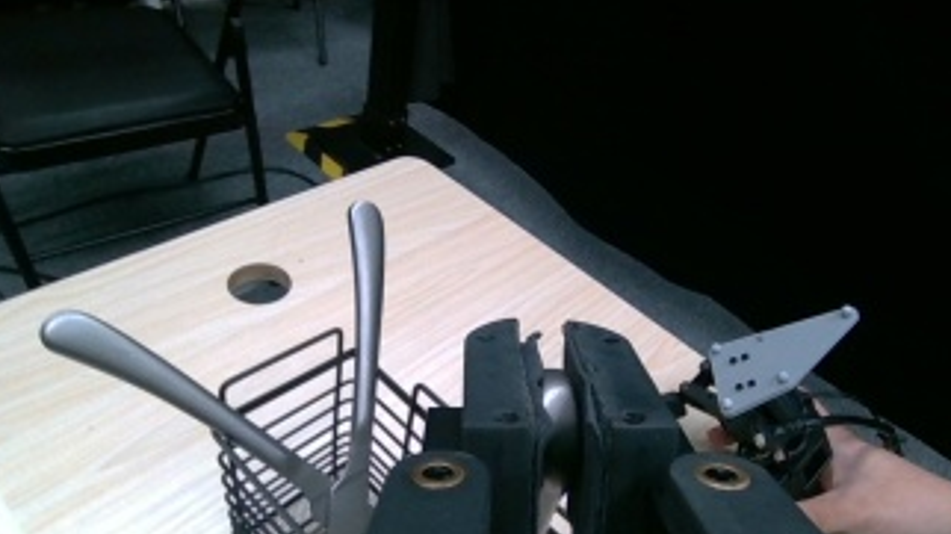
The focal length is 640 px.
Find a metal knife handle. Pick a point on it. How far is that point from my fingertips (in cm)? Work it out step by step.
Where the fingertips would meet: at (545, 388), depth ≈ 11.4 cm
Metal knife handle: at (78, 337), depth ≈ 23.4 cm
Forward = object depth − fingertip depth = 23.4 − 11.4 = 12.0 cm
Right of the fingertips ≈ -16.1 cm
Down from the fingertips ≈ -1.0 cm
Distance = √(forward² + right² + down²) = √(12.0² + (-16.1)² + (-1.0)²) = 20.1 cm
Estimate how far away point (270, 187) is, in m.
1.627
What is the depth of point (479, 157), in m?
1.720
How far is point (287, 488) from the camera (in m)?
0.385
